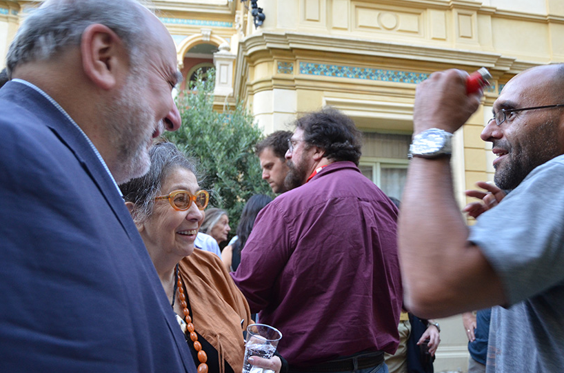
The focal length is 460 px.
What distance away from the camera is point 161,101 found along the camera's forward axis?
113 centimetres

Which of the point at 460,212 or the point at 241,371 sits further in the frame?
the point at 241,371

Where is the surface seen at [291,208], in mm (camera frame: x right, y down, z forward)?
(48, 105, 2226)

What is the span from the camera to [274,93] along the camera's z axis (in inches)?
273

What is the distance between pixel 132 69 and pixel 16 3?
52.1 feet

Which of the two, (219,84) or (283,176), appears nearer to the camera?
(283,176)

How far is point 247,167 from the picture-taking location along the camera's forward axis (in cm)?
668

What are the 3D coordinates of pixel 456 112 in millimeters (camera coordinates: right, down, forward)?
(408, -173, 1082)

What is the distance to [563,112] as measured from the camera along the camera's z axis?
124cm

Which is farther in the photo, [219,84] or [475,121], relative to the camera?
[219,84]

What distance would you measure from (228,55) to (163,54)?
1027 centimetres

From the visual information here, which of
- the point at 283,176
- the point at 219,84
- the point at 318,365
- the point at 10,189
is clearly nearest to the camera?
the point at 10,189

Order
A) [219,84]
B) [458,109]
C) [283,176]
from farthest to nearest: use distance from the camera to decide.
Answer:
1. [219,84]
2. [283,176]
3. [458,109]

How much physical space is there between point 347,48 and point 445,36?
1747 millimetres

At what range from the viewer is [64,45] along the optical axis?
3.06 feet

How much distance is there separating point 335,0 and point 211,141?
3019mm

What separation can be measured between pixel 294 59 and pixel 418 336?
15.4ft

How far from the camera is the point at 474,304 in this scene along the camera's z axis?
911 millimetres

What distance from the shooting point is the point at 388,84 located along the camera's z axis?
724cm

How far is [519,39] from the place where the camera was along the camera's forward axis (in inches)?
306

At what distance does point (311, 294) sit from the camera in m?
2.15

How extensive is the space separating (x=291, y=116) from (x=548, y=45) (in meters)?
4.72

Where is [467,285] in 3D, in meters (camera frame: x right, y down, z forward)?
(0.35, 0.19, 0.88)
